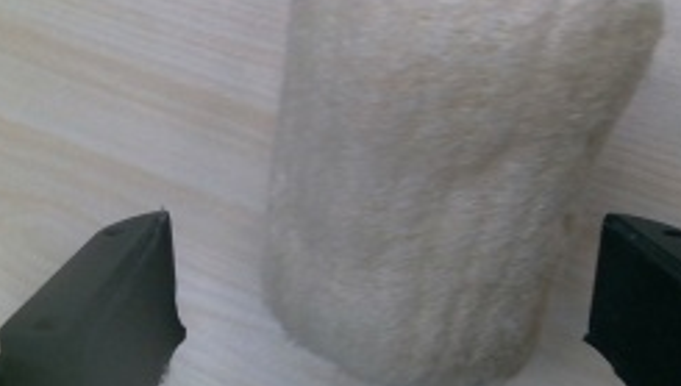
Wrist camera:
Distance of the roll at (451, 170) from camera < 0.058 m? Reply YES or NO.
NO.
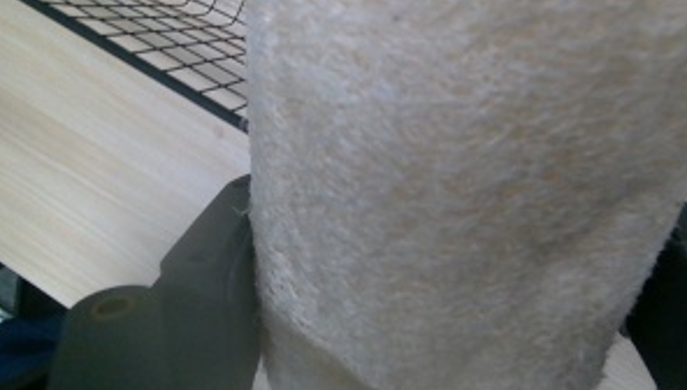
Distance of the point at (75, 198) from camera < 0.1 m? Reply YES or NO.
NO.
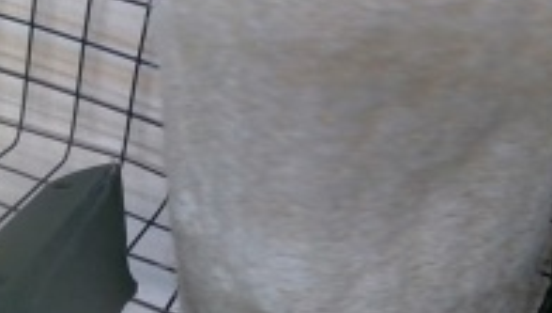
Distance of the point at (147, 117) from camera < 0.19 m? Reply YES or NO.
YES.
